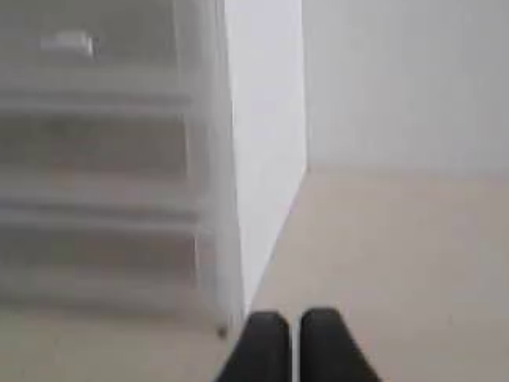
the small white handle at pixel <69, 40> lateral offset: 5.0 inches to the left.
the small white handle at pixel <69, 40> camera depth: 17.6 inches.
